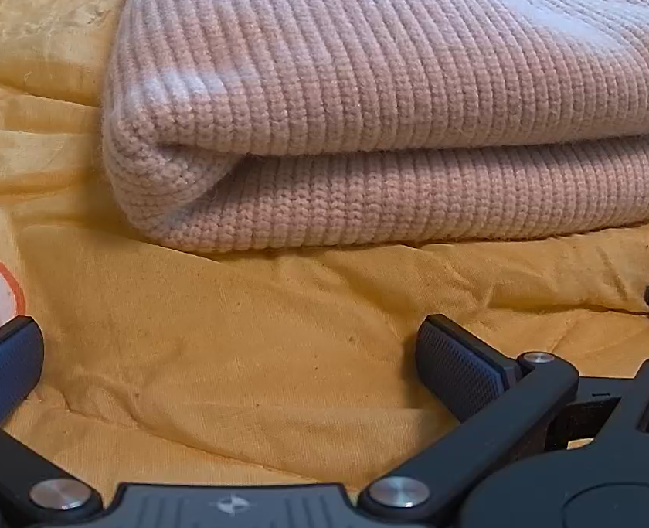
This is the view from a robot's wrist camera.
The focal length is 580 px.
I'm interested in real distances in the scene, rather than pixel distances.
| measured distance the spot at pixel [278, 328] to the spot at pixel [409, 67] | 76 millimetres |
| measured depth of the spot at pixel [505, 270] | 166 millimetres |
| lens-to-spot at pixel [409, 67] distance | 146 millimetres |
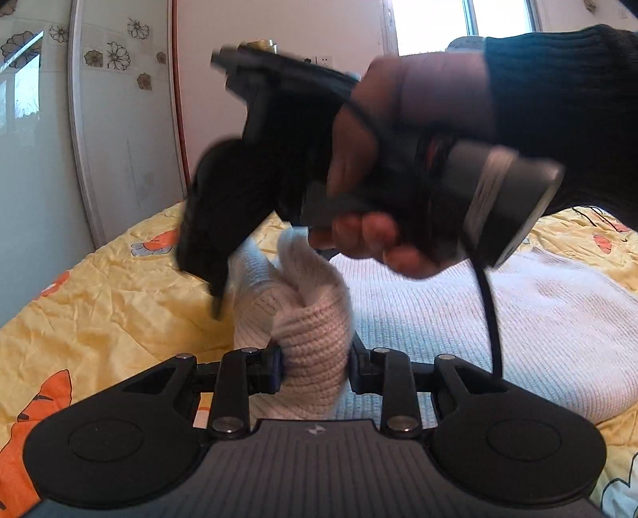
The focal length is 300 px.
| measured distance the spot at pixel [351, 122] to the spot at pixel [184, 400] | 105 millimetres |
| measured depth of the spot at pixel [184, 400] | 74 millimetres |
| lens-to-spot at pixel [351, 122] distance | 97 millimetres |
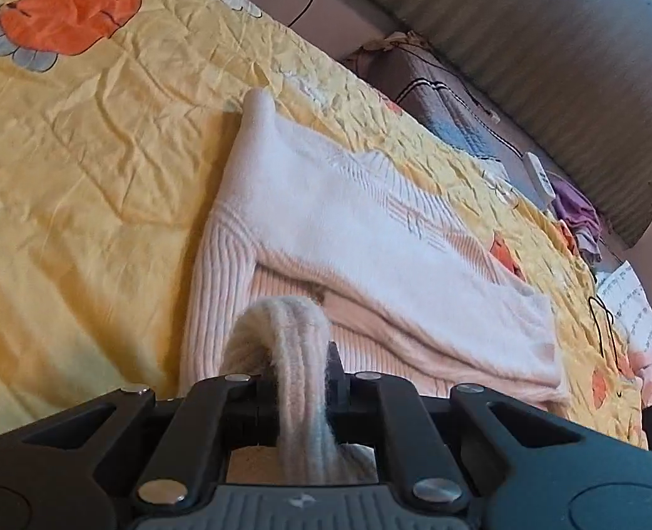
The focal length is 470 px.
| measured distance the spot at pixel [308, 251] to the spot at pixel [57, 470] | 266 millimetres |
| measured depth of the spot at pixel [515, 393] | 420 millimetres |
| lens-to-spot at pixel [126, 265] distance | 240 millimetres |
